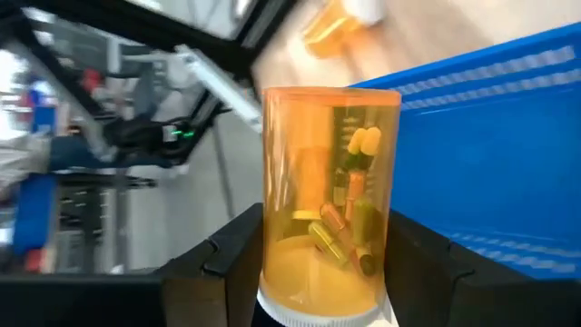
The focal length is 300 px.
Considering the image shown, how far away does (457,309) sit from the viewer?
0.192ft

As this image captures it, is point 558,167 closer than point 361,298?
No

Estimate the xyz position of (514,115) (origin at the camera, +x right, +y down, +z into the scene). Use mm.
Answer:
(134, -29, 175)

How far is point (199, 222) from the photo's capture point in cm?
241.3

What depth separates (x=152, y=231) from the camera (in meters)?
3.273

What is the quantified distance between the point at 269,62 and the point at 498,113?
0.942 feet

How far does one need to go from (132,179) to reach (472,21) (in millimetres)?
3689

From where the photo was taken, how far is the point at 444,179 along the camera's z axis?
0.665 feet

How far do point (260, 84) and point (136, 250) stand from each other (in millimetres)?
3591

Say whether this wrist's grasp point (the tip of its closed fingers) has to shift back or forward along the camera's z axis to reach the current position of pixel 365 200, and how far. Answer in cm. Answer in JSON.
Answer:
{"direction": "back", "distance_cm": 2.8}

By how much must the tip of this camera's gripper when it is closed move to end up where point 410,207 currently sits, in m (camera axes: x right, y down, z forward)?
(0.078, 0.013, 0.109)

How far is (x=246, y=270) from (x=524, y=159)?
0.178 metres

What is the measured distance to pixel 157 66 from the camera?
215.8 cm

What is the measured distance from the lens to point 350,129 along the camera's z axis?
76 mm

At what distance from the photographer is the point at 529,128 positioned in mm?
169

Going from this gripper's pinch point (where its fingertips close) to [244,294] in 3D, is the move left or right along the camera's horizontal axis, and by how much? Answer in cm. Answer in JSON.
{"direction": "left", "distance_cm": 2.2}

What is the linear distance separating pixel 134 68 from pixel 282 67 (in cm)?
218.4

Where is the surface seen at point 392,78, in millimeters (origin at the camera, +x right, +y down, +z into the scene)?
(65, -55, 188)

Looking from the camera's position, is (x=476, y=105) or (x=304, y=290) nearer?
(x=304, y=290)

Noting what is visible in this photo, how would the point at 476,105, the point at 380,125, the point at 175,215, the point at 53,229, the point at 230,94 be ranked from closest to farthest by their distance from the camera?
the point at 380,125
the point at 476,105
the point at 230,94
the point at 53,229
the point at 175,215

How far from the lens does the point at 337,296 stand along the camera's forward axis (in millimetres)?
82

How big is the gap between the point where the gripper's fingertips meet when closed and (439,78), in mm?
124

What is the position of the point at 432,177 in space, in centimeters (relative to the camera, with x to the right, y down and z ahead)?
(10.0, 0.9, 20.8)

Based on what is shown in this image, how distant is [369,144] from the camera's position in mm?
78

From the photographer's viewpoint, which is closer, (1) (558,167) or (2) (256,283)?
(2) (256,283)

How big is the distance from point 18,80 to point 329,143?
4251mm

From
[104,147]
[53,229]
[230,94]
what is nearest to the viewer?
[230,94]
